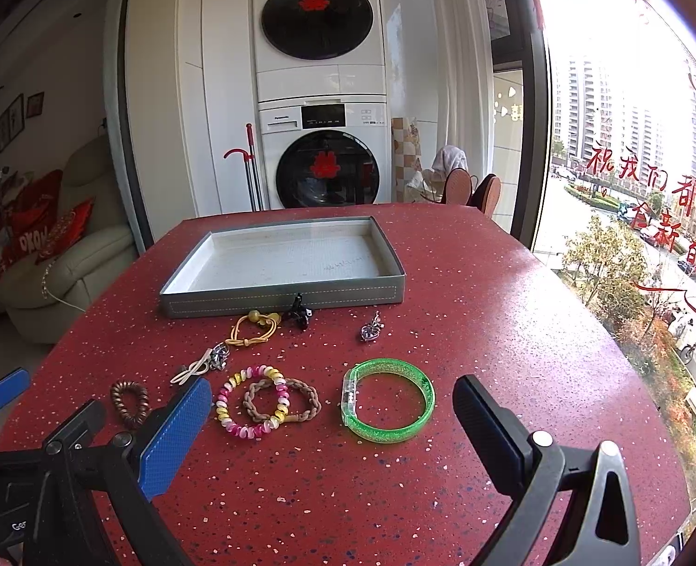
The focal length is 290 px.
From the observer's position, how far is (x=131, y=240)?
1.047 m

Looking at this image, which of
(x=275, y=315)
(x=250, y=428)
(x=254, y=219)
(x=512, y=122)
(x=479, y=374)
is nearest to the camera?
(x=250, y=428)

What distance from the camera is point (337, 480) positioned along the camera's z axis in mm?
155

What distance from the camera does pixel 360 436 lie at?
185 millimetres

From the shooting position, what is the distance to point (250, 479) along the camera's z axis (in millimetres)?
152

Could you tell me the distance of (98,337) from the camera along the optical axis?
27.3 centimetres

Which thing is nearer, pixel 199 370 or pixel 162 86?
pixel 199 370

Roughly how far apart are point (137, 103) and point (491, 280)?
1325 millimetres

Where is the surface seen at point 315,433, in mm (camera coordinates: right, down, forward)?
(-22, 110, 187)

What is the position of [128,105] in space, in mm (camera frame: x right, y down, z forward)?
(-875, -749, 738)

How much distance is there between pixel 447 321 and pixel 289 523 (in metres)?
0.243

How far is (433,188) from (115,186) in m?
1.523

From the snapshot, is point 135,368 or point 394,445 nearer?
point 394,445

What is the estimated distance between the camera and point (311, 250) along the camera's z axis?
440 mm

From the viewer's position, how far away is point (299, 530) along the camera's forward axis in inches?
4.84

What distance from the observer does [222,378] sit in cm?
23.1

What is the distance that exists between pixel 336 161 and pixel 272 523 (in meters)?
1.346

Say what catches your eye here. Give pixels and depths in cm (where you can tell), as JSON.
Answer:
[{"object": "black clip", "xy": [299, 311], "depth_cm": 28.8}, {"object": "small silver charm", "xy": [371, 330], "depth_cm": 27.8}, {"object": "brown coil hair tie", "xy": [129, 398]}, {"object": "green bangle", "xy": [388, 400]}, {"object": "pink-yellow bead bracelet", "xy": [253, 402]}, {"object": "yellow cord bracelet", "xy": [253, 328]}]
